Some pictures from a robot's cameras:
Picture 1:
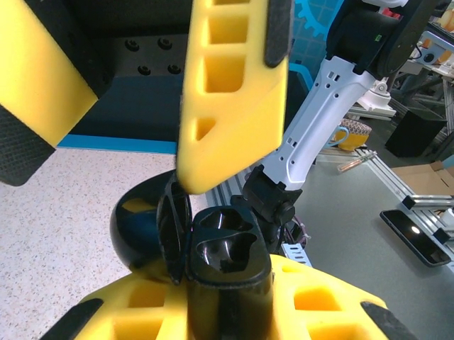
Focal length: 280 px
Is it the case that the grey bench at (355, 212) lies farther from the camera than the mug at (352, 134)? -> No.
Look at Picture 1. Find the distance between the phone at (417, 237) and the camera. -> 62.3 cm.
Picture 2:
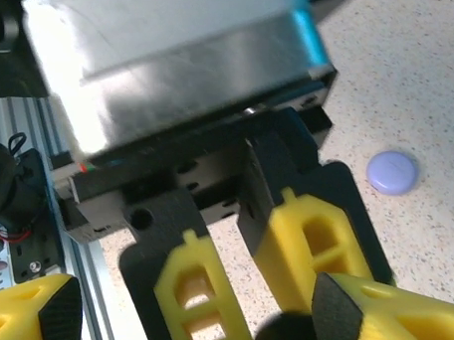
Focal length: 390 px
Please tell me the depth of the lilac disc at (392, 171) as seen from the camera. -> 42.8 cm.
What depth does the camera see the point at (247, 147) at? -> 11.5 cm.
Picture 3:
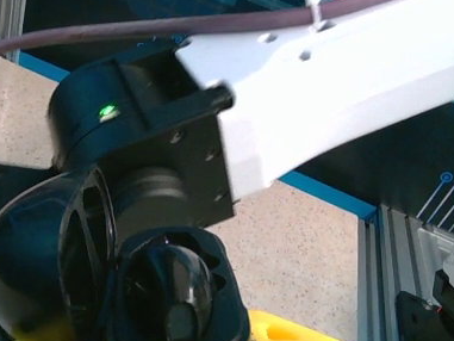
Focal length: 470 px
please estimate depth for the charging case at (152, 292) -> 6.2 cm.
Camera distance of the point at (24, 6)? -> 79.7 cm.
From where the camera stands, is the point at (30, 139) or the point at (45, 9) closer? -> The point at (30, 139).
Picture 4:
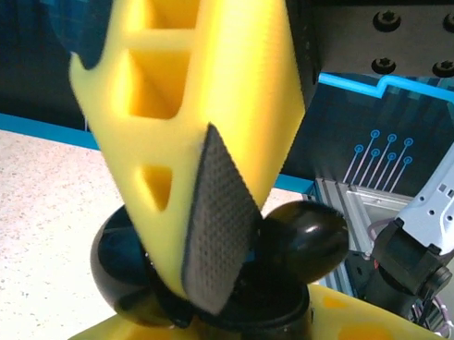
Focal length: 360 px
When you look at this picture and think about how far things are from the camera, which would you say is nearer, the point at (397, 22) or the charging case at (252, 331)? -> The charging case at (252, 331).
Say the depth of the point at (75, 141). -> 69.7 cm.
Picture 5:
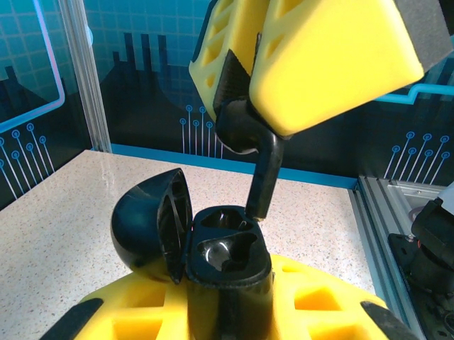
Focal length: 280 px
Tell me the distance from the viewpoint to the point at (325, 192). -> 64.5 cm.
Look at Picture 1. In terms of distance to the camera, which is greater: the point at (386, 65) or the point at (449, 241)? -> The point at (449, 241).
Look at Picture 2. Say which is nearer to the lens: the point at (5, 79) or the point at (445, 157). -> The point at (5, 79).
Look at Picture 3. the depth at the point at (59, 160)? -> 17.9 cm.
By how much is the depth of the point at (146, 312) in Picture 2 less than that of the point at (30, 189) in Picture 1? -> 39.8 cm.
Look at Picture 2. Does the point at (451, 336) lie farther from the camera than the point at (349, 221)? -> No.
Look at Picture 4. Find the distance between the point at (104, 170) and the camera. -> 62.6 cm.
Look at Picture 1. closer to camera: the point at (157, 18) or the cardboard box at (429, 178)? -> The point at (157, 18).
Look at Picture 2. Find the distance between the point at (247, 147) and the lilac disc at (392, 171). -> 35.5 cm.
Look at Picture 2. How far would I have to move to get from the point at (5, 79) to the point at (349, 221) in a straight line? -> 16.6 cm.
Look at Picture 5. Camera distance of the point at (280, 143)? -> 7.0 cm.
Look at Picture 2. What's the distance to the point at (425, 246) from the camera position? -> 41.0 cm.
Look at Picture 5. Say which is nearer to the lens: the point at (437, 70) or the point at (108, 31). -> The point at (437, 70).
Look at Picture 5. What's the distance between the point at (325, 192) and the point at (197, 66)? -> 60.6 cm.
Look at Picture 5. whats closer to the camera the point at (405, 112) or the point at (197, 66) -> The point at (197, 66).
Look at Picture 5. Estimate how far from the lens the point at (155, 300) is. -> 6.5 cm.
